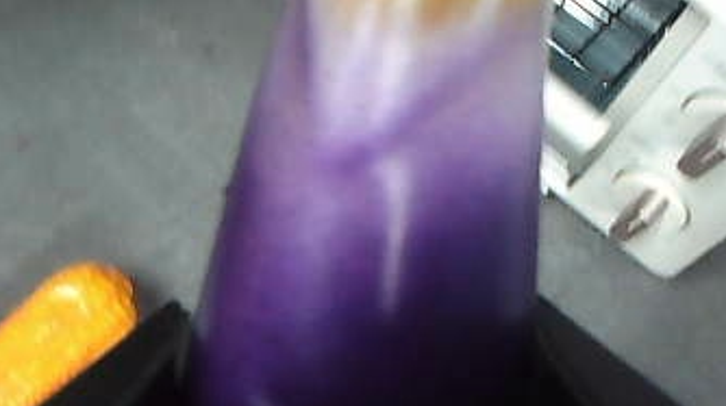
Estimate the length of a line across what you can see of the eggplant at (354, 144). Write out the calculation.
Physical size: about 2.9 cm
Edges: (245, 138), (540, 155)
Apparent size = sqrt((540 - 245)^2 + (155 - 138)^2) = 295 px
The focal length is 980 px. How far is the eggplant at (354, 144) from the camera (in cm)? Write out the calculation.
Depth = focal length * physical size / apparent size = 980 * 2.9 / 295 = 9.6 cm
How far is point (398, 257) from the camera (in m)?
0.09
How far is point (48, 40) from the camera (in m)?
0.53
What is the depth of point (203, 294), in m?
0.10
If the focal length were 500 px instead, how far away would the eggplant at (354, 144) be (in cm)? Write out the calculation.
Depth = focal length * physical size / apparent size = 500 * 2.9 / 295 = 4.9 cm
